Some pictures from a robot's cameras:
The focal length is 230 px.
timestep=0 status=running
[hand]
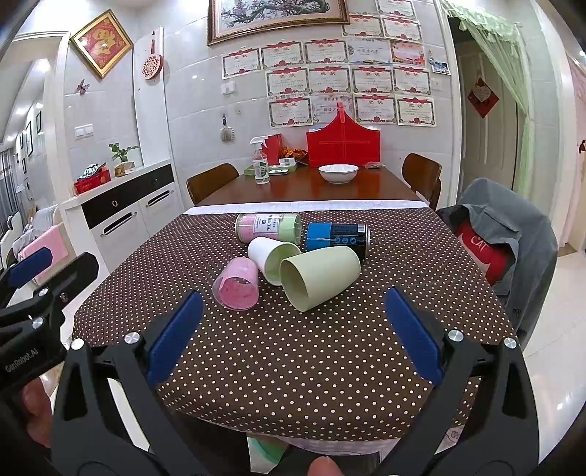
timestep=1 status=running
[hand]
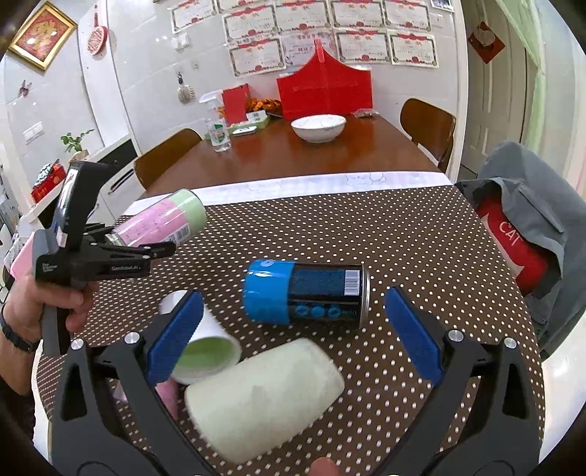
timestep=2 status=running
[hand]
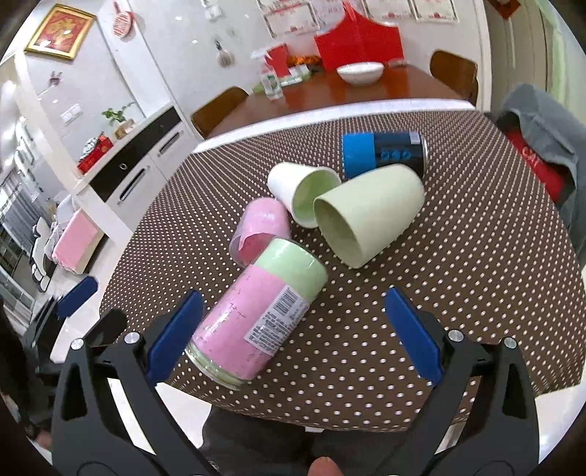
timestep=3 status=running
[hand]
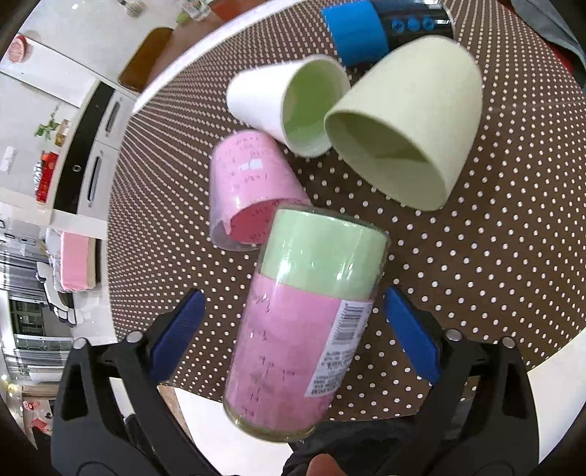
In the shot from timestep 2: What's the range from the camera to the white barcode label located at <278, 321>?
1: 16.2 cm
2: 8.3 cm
1
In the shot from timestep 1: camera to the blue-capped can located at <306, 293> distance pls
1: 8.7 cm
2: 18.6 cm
2
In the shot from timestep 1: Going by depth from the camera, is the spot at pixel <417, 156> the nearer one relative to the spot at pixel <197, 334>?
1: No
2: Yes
1
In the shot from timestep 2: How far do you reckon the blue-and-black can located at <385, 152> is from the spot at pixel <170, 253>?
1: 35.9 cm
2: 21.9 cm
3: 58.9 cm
1
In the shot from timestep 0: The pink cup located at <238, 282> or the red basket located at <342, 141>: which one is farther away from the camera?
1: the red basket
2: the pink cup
1
